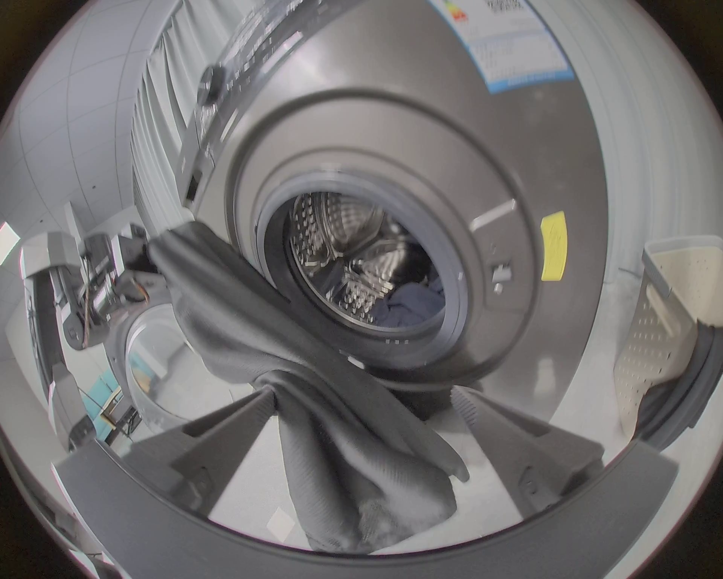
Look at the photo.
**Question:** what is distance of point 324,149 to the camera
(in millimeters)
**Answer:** About 159 millimeters from the camera.

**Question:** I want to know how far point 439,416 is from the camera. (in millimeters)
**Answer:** Looks like 379 millimeters.

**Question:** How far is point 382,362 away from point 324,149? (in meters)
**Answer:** Straight line: 0.331 meters.

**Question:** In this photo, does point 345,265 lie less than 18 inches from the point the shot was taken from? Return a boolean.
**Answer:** false

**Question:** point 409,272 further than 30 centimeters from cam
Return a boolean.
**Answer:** true

